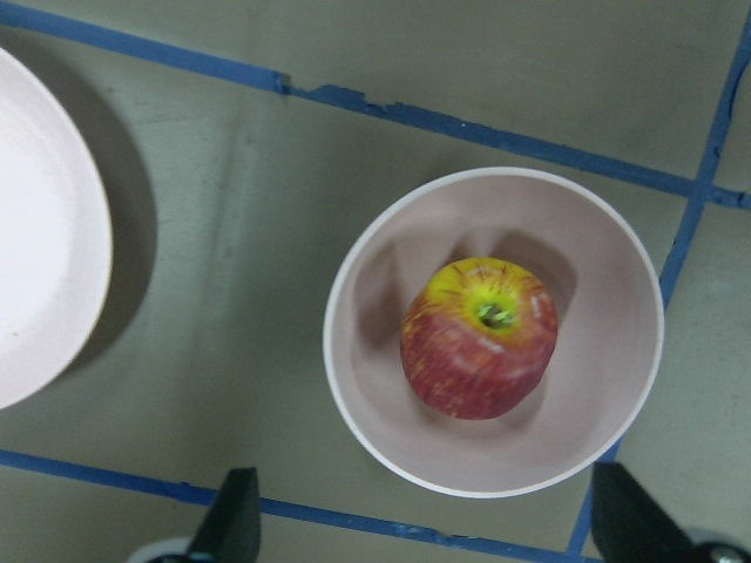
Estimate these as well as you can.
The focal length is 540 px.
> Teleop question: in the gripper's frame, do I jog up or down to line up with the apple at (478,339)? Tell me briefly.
It's up.
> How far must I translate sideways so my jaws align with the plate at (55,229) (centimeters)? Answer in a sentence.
Measured sideways from the fingers, the position of the plate at (55,229) is 18.1cm to the left.
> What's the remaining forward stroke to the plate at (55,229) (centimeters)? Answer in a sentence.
Ignoring sideways offset, the plate at (55,229) is ahead of the fingertips along the gripper's pointing direction by 13.0cm.
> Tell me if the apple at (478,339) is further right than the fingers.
yes
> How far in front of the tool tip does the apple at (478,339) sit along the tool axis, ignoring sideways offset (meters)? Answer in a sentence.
The forward offset of the apple at (478,339) from the gripper's fingertips along the gripper's pointing direction is 0.085m.
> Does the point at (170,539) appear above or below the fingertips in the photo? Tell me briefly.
In the photo, the point at (170,539) is below the fingertips.
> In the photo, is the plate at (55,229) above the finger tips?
Yes.
